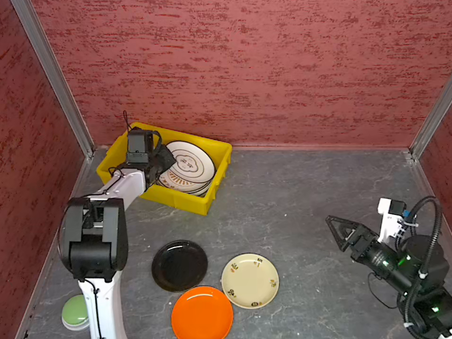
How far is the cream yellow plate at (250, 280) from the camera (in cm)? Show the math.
Edges: (250, 252), (250, 309)
Actual size ~ 15.3 cm
Size in pixels = 309 - 252 = 57 px
Focal length ~ 340 px
Depth = focal length * actual size / size in pixels = 340 * 15.3 / 57 = 91.3 cm
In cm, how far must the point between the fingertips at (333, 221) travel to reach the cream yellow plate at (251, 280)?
29.9
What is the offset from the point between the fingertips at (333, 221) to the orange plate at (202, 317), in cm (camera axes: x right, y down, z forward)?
-29.8, 25.0, 9.6
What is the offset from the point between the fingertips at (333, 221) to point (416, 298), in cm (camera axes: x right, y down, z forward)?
9.1, 11.0, -17.3
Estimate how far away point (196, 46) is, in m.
0.974
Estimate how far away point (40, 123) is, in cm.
99.0
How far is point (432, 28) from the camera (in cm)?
94.5
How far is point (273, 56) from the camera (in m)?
0.995
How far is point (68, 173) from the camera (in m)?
1.152
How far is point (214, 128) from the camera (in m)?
1.218
